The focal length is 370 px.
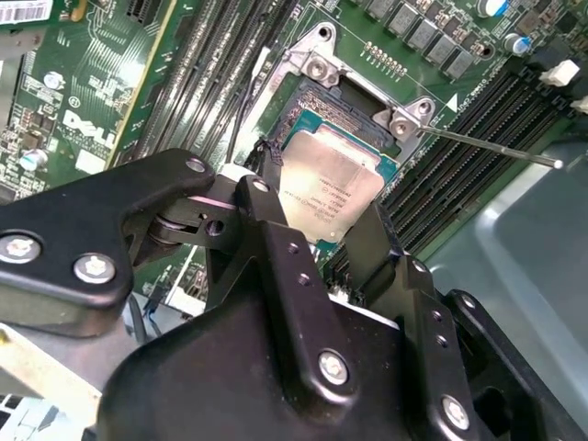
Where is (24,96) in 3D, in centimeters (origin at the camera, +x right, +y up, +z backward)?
(-12.7, 5.7, -17.0)

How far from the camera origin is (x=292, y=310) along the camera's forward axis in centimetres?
7.0

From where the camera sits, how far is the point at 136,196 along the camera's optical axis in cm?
8.5

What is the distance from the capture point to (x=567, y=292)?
13.7cm

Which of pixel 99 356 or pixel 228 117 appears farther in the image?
pixel 228 117

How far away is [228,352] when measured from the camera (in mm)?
64

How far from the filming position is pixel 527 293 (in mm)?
151

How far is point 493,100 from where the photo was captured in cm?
16.0

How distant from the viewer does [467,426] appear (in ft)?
0.22

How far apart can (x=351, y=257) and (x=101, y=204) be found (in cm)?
10.2

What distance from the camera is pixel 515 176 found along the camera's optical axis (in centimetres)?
18.5

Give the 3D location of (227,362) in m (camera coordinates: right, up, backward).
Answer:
(-0.011, -0.025, -0.062)

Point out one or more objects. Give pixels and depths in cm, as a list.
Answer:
- thin lever (497, 149): 12.3 cm
- cpu (334, 180): 15.0 cm

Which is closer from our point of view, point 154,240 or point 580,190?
point 154,240

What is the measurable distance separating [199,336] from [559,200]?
6.71 inches

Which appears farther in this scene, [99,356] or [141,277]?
[141,277]

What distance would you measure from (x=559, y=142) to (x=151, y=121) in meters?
0.19

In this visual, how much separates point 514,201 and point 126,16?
20.0 cm
